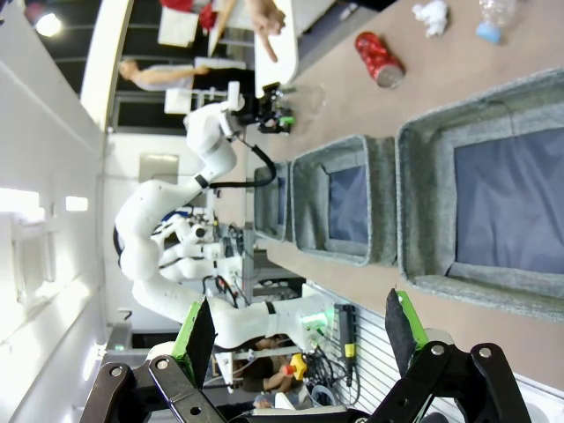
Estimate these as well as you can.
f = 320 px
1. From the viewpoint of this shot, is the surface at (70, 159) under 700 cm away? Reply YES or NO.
YES.
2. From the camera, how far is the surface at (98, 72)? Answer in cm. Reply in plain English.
In this image, the depth of the surface at (98, 72) is roughly 460.7 cm.
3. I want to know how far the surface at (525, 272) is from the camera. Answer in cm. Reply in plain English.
From the viewpoint of this photo, the surface at (525, 272) is 29.7 cm away.
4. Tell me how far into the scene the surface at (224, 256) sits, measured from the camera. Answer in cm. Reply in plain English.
The camera sees the surface at (224, 256) at a depth of 240.1 cm.
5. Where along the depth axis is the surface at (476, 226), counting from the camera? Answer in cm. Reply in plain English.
The distance between the lens and the surface at (476, 226) is 37.3 cm.
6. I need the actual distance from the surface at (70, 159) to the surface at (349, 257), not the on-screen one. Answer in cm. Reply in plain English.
The estimated distance from the surface at (349, 257) to the surface at (70, 159) is 415.0 cm.
